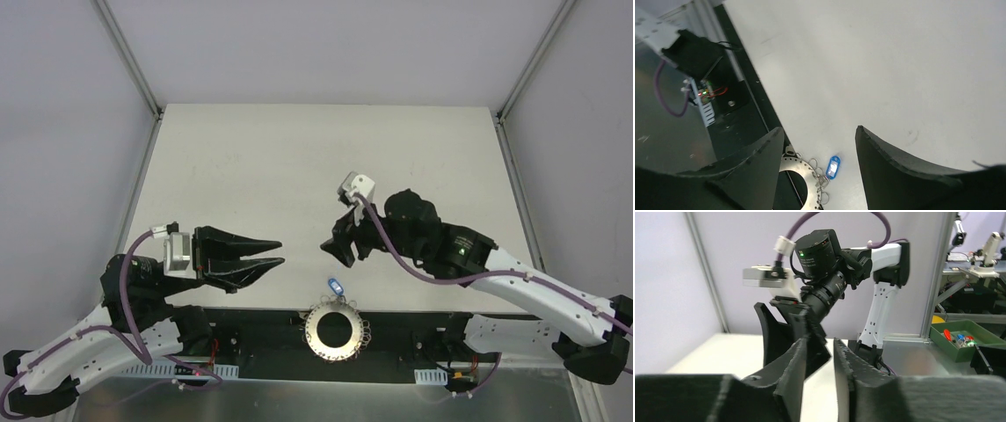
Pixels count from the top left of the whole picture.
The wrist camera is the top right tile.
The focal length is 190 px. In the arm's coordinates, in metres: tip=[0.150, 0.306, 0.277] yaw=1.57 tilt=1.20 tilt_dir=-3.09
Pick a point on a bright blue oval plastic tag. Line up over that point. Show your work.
Bright blue oval plastic tag: pixel (833, 167)
Where the gripper would land: (836, 154)
Error right in the picture ≈ -0.006 m
Error up in the picture ≈ -0.027 m
Picture right, in the arm's axes = (cos(yaw), sin(yaw)) = (cos(1.57), sin(1.57)) = (0.001, 1.000)
Picture up, in the arm's axes = (-sin(yaw), cos(yaw)) = (-1.000, 0.001)
Move = error right × picture right + error up × picture up = -0.006 × (0.001, 1.000) + (-0.027) × (-1.000, 0.001) = (0.027, -0.006) m
Goal = tip + move = (0.150, 0.306) + (0.027, -0.006) = (0.177, 0.300) m
Length of the move = √(0.027² + (-0.006)²) = 0.028 m
Lined up before the move (within 0.02 m)? 0.028 ≥ 0.02, so no
